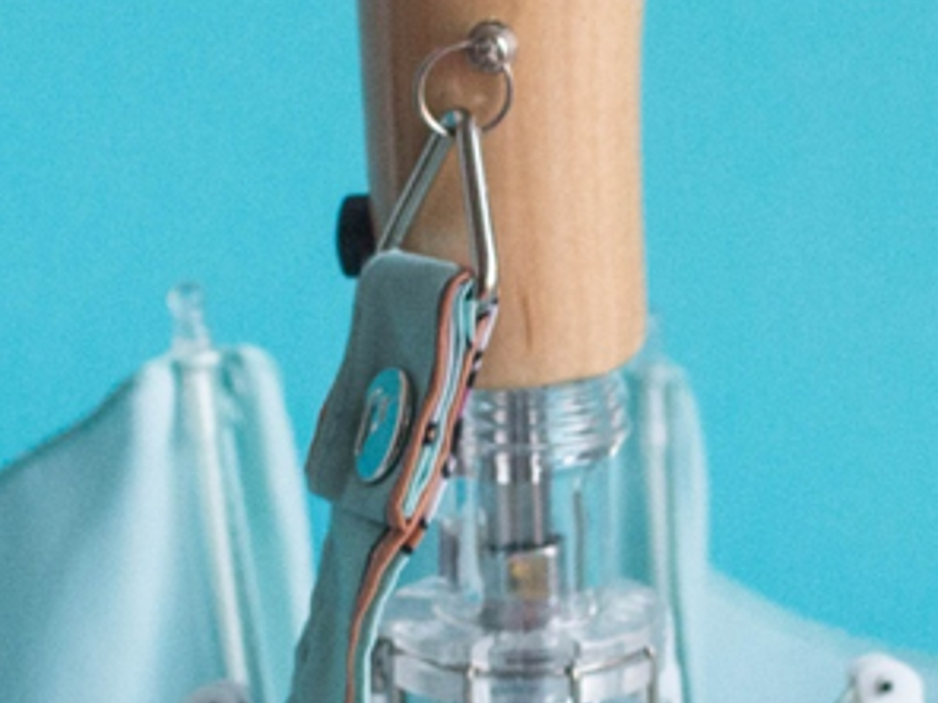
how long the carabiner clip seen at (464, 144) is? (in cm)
2.9 centimetres.
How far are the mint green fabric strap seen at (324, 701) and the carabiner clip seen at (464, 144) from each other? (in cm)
6.3 centimetres.
